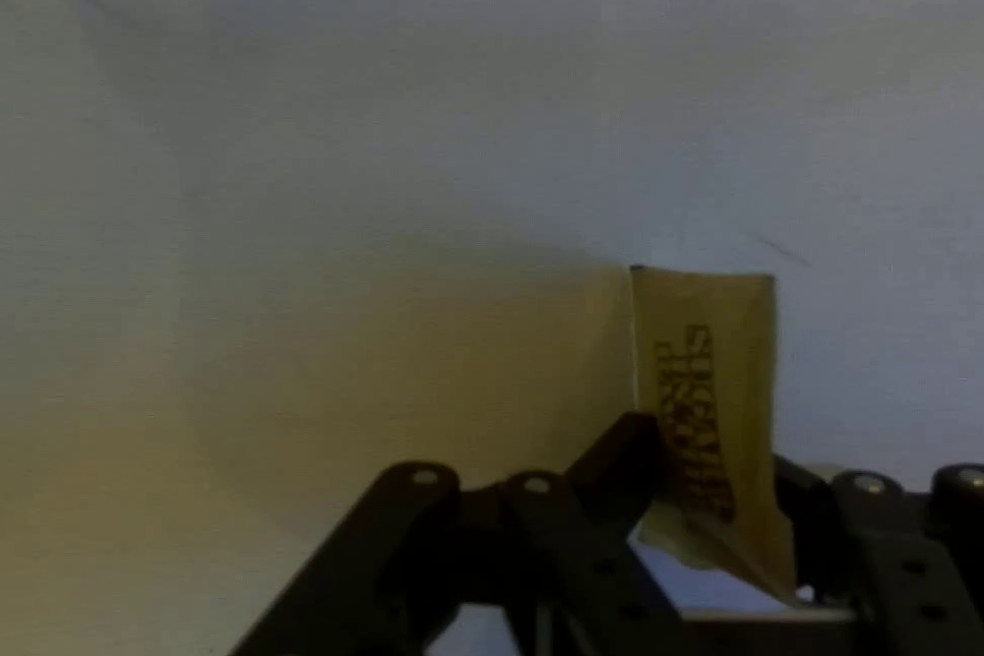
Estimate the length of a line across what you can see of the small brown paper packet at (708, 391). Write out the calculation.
Actual span ≈ 5.6 cm
Endpoints: (700, 274), (722, 569)
Span in the image = sqrt((722 - 700)^2 + (569 - 274)^2) = 296 px
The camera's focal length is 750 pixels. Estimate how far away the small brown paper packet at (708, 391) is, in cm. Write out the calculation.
Depth = focal length * actual span / span in the image = 750 * 5.6 / 296 = 14.2 cm
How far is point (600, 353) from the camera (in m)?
0.16
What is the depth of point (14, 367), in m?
0.16
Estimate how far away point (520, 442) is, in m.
0.17
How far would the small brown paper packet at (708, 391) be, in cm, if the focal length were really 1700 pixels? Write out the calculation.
Depth = focal length * actual span / span in the image = 1700 * 5.6 / 296 = 32.2 cm
